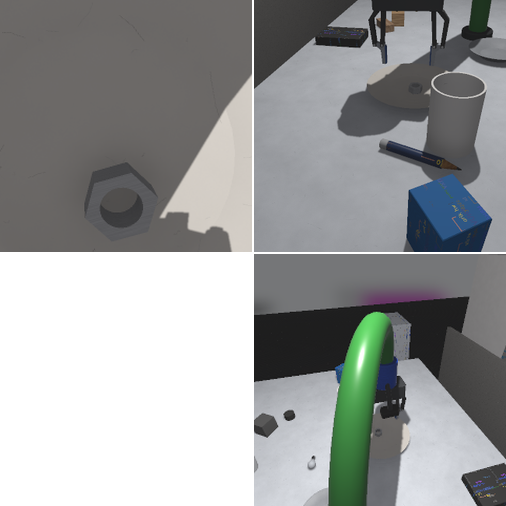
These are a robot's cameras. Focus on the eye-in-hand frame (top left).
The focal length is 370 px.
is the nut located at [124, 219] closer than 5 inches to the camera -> no
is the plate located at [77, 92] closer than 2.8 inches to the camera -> no
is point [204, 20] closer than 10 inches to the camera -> yes
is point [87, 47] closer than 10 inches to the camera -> yes
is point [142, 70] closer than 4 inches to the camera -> no
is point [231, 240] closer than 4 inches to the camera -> no
